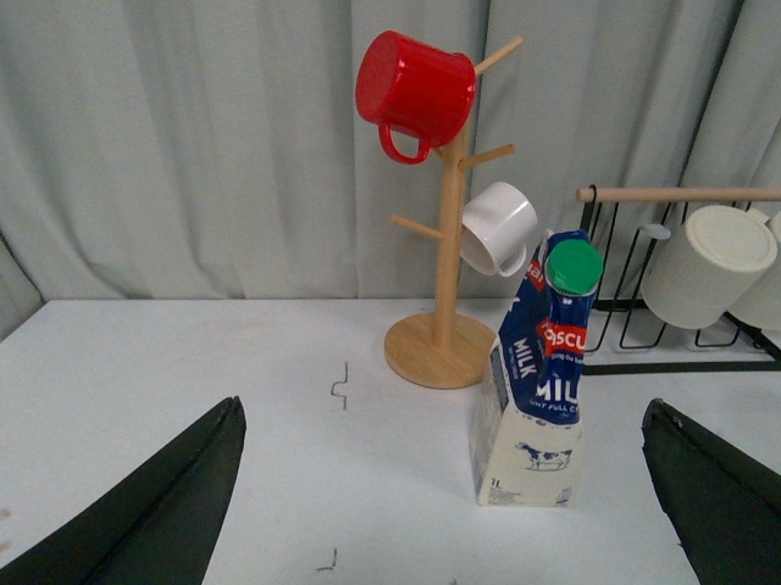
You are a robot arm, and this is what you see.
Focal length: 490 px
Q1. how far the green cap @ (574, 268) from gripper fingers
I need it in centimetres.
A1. 19.6 centimetres

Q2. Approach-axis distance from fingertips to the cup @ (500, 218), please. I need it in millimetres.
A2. 350 millimetres

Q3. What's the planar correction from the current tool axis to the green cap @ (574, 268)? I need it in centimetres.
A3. Right 9.3 centimetres and down 5.0 centimetres

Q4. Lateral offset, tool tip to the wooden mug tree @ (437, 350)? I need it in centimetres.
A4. Right 4.1 centimetres

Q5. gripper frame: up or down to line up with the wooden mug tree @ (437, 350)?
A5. Down

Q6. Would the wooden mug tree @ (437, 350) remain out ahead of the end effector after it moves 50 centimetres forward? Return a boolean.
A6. False

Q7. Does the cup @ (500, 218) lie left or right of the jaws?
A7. Right

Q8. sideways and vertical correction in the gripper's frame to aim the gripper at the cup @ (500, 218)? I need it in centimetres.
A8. Right 9.4 centimetres and down 9.1 centimetres

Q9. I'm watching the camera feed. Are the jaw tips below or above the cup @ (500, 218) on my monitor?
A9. Below

